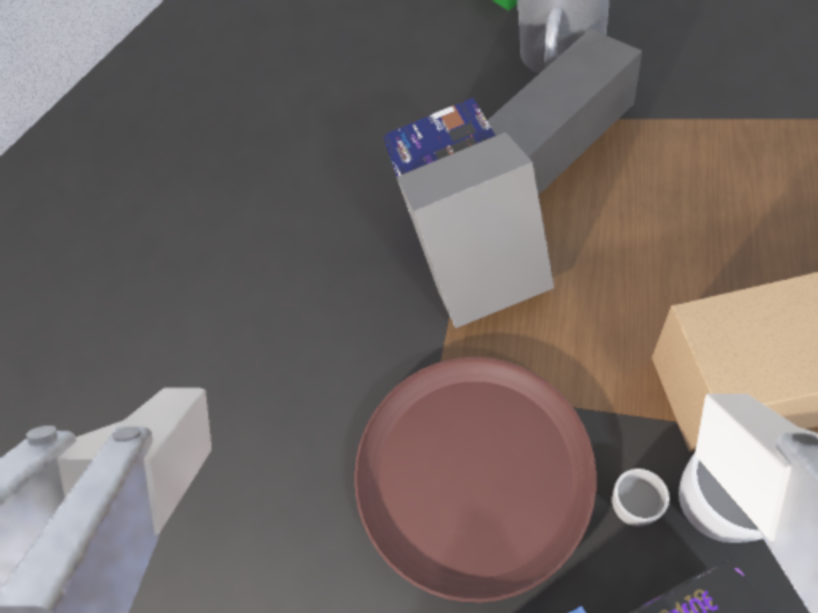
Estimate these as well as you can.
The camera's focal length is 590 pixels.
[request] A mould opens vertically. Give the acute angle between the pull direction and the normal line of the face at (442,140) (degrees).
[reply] 0 degrees.
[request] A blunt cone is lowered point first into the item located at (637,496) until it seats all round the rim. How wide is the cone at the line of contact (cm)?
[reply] 2.7 cm.
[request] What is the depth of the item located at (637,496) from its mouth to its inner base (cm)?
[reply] 2.1 cm.
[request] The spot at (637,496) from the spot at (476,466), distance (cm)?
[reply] 10.6 cm.
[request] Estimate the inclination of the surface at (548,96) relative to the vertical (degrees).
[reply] 90 degrees.
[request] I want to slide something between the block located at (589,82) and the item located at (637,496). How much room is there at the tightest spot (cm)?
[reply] 24.0 cm.
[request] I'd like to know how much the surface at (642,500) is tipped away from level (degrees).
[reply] 0 degrees.
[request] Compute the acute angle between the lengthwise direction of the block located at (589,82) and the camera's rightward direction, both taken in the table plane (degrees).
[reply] 43 degrees.
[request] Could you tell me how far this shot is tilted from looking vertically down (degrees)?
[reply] 31 degrees.
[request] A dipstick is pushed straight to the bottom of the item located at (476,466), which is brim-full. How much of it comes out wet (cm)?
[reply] 1.2 cm.
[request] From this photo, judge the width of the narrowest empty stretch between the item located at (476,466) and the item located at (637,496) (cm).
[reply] 1.1 cm.
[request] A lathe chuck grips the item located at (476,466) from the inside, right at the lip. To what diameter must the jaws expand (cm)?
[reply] 15.9 cm.
